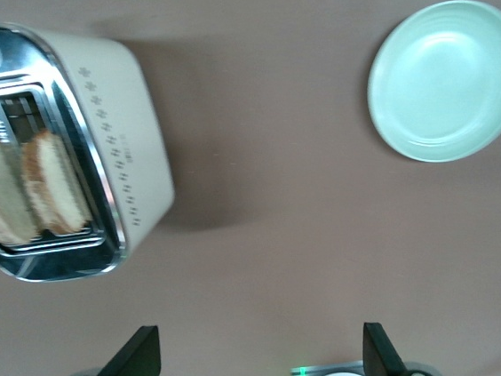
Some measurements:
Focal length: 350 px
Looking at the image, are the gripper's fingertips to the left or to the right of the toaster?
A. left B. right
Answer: B.
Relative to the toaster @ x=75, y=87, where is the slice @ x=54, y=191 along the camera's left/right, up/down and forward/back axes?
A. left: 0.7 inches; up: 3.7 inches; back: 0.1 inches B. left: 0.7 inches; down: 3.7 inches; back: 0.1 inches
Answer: B.
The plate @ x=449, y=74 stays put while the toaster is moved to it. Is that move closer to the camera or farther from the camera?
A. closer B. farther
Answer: B.
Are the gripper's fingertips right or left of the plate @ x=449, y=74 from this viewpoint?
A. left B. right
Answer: A.
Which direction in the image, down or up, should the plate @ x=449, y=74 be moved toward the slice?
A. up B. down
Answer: B.
